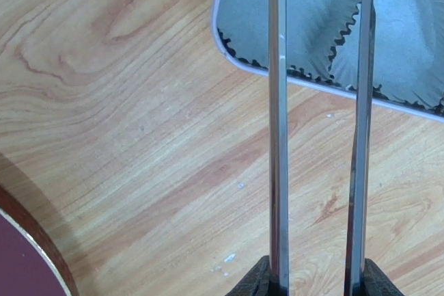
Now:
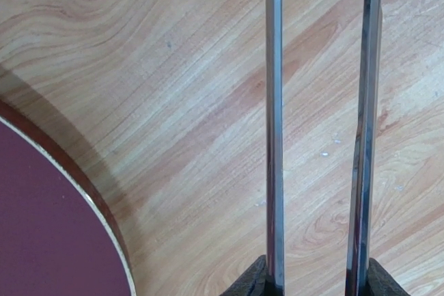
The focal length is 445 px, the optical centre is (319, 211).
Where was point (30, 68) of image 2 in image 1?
[5, 139]
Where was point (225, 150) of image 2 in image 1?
[186, 221]
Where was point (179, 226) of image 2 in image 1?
[136, 286]
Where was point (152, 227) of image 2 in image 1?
[109, 286]
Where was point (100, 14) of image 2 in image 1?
[80, 98]
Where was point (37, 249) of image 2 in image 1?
out of view
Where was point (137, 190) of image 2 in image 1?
[98, 252]
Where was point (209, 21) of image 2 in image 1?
[181, 112]
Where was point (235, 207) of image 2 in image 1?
[191, 271]
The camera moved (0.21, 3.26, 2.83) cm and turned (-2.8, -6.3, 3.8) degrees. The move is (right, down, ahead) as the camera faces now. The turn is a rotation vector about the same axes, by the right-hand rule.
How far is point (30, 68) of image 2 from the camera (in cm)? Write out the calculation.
In image 1: (5, 139)
Lens distortion: too large to triangulate
Depth by eye ≈ 22.6 cm
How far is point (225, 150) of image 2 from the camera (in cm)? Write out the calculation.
In image 1: (186, 221)
Lens distortion: small
With the camera's turn undone = (186, 221) rotated by (2.8, 6.3, -3.8) degrees = (238, 206)
Disparity in y = 206 − 150 = 56 px
Pixels from centre = 206 − 211 = -5 px
Depth = (focal length × move down − pixels from centre × move ahead) ÷ disparity = (445 × 3.26 − (-5) × 2.83) ÷ 56 = (1450.7 − (-14.15)) ÷ 56 = 1464.85 ÷ 56 = 26.2 cm
